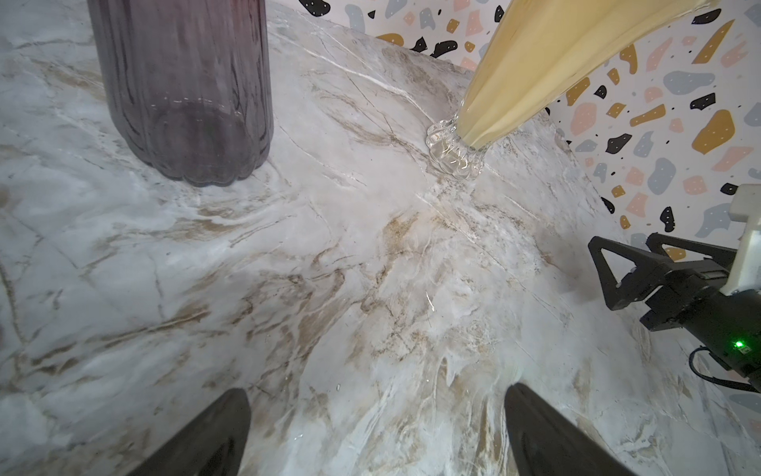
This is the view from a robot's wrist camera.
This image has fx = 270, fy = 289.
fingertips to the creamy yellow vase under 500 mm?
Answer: yes
